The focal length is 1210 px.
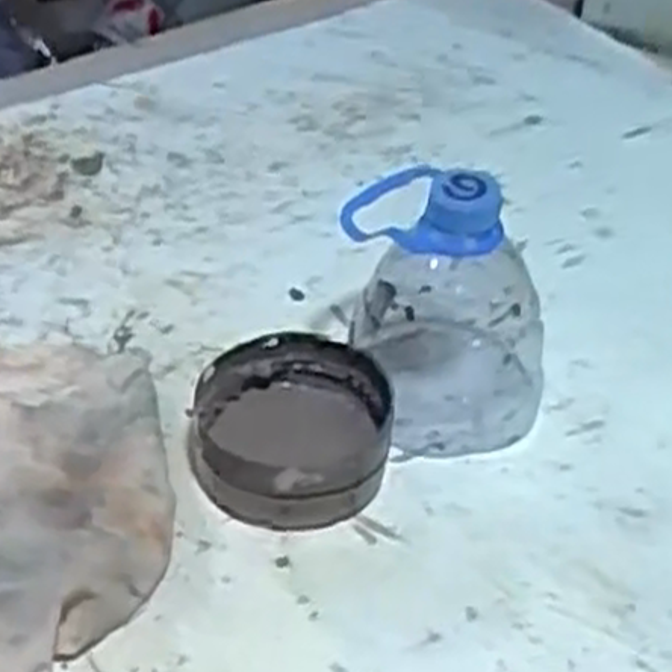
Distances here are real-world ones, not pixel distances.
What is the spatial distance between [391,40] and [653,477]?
463mm

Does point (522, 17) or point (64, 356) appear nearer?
point (64, 356)

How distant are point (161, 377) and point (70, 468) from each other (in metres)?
0.09

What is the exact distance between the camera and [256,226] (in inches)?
29.50

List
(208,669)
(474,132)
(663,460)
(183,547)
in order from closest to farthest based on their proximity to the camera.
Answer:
(208,669) < (183,547) < (663,460) < (474,132)

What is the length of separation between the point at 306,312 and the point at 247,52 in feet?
1.02

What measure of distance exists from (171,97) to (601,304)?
0.34 metres

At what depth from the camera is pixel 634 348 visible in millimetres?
681

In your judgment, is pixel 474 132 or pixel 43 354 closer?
pixel 43 354

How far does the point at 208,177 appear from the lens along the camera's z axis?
78.9 cm

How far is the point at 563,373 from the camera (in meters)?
0.65

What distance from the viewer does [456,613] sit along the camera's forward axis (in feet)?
1.71

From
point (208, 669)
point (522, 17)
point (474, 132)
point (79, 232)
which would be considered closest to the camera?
point (208, 669)

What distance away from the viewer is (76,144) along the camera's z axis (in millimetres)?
814

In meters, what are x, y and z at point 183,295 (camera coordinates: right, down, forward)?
(-0.088, -0.023, 0.697)

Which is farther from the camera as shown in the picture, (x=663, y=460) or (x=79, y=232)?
(x=79, y=232)

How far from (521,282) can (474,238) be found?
9.4cm

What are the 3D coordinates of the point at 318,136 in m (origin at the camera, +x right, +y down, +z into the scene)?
(-0.013, -0.133, 0.832)

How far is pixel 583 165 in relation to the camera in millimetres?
804

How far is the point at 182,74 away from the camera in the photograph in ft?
2.90

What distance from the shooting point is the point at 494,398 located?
60.4 cm

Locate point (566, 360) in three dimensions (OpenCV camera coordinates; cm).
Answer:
(12.1, 1.4, 65.4)

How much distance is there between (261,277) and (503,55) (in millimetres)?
339
